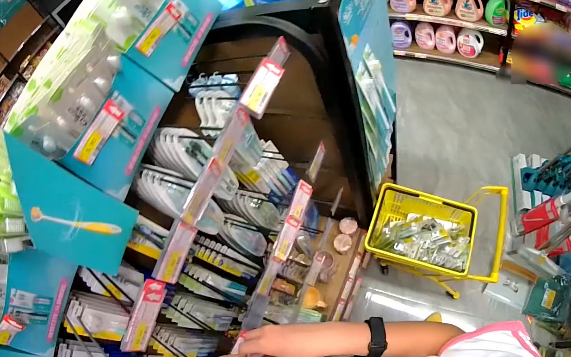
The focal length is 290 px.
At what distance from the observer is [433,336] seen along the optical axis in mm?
322

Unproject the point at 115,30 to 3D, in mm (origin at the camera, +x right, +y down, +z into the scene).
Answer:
(-265, -232, 343)

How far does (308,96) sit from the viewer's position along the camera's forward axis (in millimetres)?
844

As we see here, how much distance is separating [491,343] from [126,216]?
511 millimetres

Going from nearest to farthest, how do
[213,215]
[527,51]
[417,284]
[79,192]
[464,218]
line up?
[79,192]
[213,215]
[464,218]
[417,284]
[527,51]

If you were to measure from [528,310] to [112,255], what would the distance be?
1909 millimetres

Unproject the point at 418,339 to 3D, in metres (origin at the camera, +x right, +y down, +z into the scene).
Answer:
(0.185, 0.225, 0.323)

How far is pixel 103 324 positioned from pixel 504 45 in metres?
2.95

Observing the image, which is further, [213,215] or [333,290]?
[333,290]

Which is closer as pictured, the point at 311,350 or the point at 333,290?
the point at 311,350

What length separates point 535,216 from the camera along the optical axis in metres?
1.10

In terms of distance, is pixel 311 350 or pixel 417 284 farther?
pixel 417 284

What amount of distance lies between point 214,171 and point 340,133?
0.39 meters

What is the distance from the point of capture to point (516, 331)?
0.778 ft

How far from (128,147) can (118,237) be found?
147 millimetres

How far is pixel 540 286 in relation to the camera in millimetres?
1079

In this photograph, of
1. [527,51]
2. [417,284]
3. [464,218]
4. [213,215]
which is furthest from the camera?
[527,51]

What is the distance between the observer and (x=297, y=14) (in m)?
0.51

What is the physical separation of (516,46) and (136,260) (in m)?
2.82

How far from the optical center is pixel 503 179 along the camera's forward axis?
5.337 ft

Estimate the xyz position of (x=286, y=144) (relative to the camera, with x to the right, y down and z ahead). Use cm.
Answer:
(0.4, -12.8, 105.9)

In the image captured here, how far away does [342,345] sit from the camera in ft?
1.08

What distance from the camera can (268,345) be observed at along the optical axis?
13.38 inches
